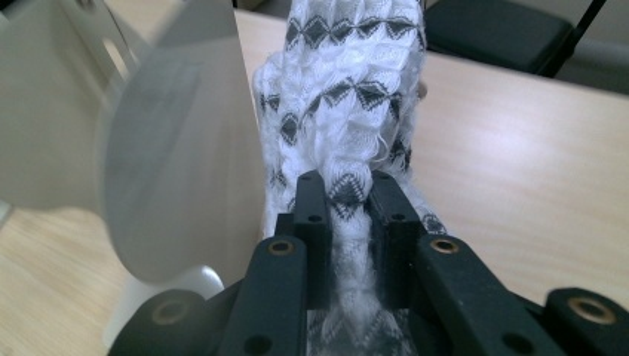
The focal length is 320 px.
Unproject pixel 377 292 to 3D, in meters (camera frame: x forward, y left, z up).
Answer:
(0.082, -0.016, -0.029)

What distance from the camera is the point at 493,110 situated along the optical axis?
33.5 cm

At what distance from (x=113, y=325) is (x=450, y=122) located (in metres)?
0.328

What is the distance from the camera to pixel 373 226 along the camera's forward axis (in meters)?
0.087

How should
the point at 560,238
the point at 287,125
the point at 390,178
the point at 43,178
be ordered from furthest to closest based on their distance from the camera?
the point at 560,238, the point at 43,178, the point at 287,125, the point at 390,178

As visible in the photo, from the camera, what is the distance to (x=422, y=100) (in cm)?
34.7

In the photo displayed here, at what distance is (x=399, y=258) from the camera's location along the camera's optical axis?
7.8 cm

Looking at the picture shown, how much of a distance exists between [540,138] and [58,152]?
15.02 inches

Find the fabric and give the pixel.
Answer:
[344, 111]

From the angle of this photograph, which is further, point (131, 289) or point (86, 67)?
point (131, 289)

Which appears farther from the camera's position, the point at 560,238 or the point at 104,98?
the point at 560,238

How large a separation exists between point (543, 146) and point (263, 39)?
348 mm

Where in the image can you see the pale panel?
(178, 149)

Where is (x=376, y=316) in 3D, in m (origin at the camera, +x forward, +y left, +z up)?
(0.081, -0.016, -0.035)

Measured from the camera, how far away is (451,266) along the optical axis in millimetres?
63

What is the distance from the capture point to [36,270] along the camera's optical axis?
23.0cm

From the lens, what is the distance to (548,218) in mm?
253

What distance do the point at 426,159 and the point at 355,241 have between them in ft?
0.752

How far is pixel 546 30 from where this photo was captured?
88.3cm
